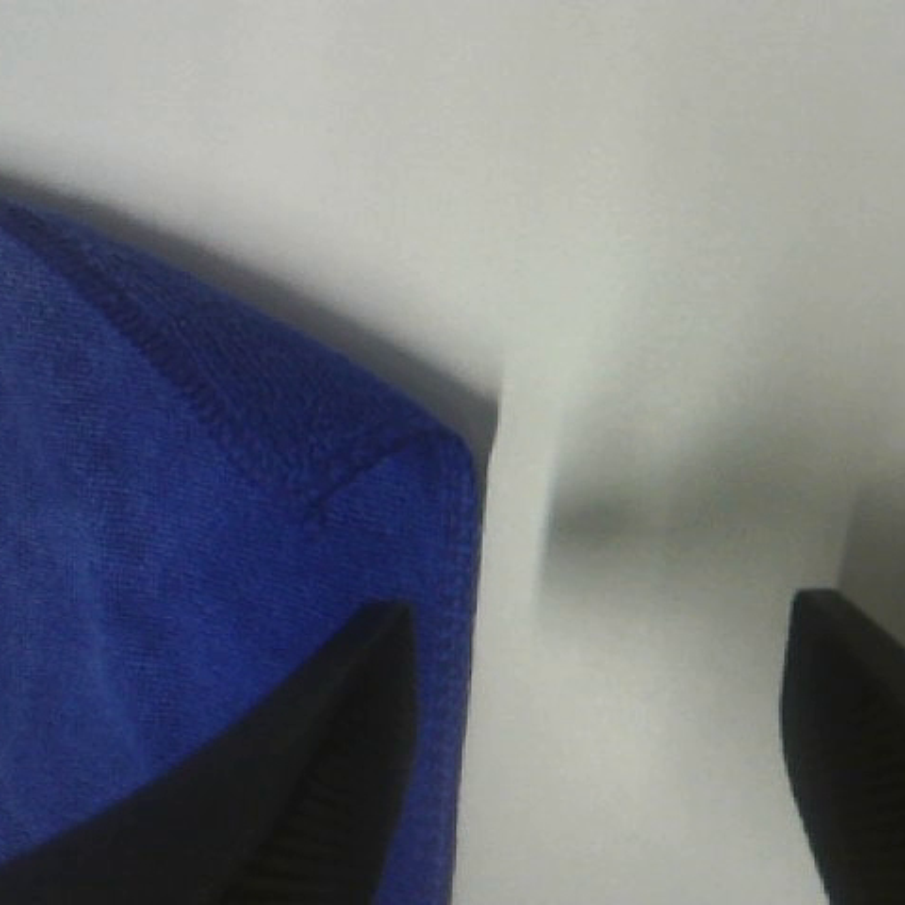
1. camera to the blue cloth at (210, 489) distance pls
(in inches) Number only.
6.8
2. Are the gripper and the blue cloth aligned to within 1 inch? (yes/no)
no
